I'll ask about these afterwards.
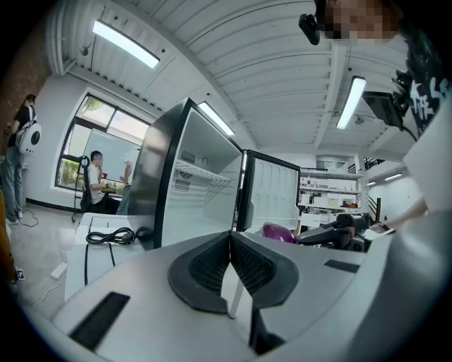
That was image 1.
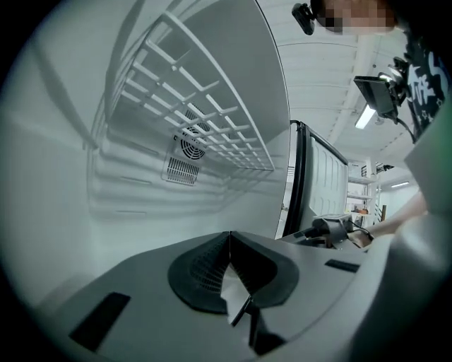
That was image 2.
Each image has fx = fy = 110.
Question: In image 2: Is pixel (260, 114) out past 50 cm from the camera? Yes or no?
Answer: No

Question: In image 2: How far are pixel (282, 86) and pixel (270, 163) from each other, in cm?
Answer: 18 cm

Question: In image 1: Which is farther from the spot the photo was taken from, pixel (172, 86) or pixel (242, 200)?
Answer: Pixel (172, 86)

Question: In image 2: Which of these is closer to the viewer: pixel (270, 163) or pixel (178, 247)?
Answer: Pixel (178, 247)

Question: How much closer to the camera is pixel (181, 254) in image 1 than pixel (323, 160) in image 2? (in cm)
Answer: 26 cm

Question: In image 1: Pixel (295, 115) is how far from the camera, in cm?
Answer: 195 cm

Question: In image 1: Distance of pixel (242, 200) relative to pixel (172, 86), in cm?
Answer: 264 cm

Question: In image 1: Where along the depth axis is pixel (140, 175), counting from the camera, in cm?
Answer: 33 cm

